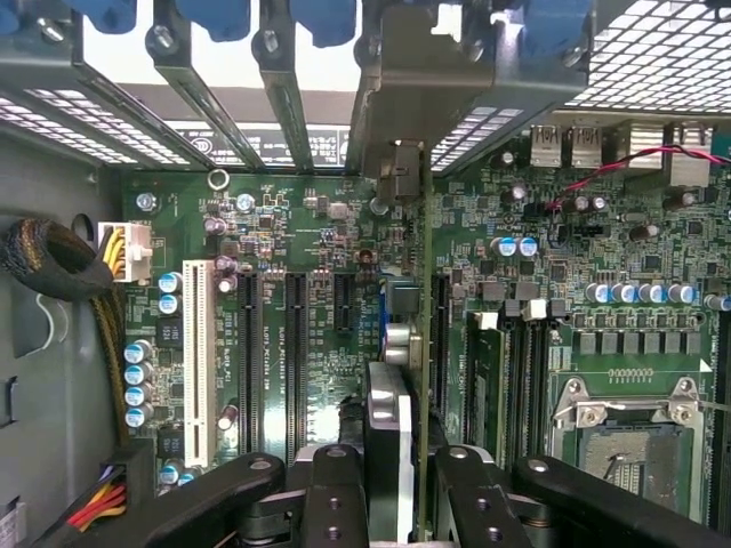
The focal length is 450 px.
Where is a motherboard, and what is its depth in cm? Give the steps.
Pixel: (577, 314)
Endpoints: (126, 314), (718, 347)
Span in pixels = √((718 - 126)² + (347 - 314)²) = 593 px
Physical span ≈ 27.4 cm
Distance = focal length × physical span / span in pixels = 450 × 27.4 / 593 = 20.8 cm
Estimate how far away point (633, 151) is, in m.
0.178
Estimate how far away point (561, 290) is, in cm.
20.7
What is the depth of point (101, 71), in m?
0.091
